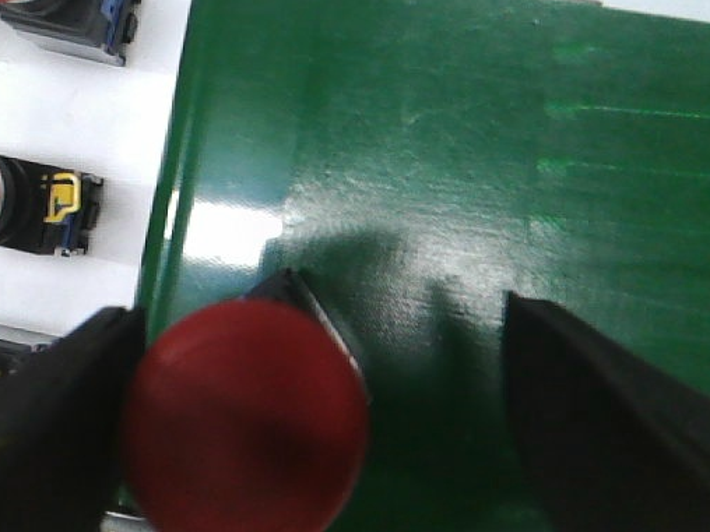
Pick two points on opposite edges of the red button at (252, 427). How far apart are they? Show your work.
Real size ≈ 3.7 cm
Edges: (125, 427), (368, 427)
Apparent size = 368 − 125 = 243 px
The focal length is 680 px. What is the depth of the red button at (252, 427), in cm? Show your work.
Depth = focal length × real size ÷ apparent size = 680 × 3.7 ÷ 243 = 10.4 cm
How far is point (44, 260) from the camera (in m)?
0.253
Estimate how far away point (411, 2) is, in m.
0.186
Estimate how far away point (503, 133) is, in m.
0.182
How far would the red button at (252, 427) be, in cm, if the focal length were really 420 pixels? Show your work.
Depth = focal length × real size ÷ apparent size = 420 × 3.7 ÷ 243 = 6.4 cm
